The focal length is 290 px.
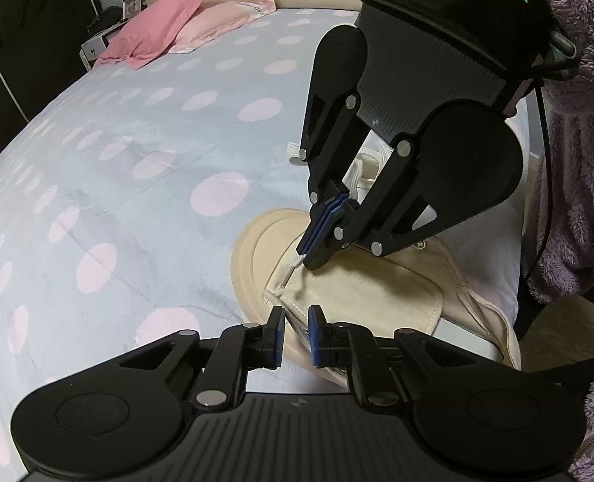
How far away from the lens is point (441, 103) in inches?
2.80

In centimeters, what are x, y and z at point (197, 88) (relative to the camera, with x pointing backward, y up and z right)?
(-53.2, 32.0, -21.0)

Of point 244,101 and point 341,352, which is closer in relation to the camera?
point 341,352

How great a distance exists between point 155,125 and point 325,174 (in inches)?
18.61

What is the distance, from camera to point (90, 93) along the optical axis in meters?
0.755

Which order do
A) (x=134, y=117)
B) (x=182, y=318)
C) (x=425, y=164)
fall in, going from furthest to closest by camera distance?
(x=134, y=117) → (x=182, y=318) → (x=425, y=164)

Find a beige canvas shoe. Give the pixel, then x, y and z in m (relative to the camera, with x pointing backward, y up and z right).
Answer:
[360,291], at (-0.185, -0.033, 0.041)

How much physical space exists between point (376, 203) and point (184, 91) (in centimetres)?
59.9

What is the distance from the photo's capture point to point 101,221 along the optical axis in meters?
0.343

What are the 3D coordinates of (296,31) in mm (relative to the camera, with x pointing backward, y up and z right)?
(-677, 593, -4)

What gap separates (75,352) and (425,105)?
365 mm

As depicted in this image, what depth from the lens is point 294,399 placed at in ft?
0.192

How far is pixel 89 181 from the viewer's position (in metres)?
0.409

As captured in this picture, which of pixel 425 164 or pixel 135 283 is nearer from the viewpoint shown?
pixel 425 164

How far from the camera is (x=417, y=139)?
85 millimetres

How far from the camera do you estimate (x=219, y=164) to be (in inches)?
14.47

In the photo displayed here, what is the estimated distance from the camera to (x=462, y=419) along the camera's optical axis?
0.046 metres

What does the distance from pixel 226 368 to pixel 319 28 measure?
2.916ft
